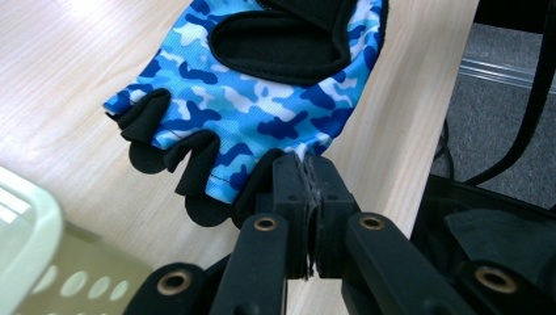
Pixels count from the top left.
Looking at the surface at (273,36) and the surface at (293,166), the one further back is the surface at (273,36).
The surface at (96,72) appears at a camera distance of 24.6 cm.
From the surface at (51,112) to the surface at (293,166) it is 23.3 cm.
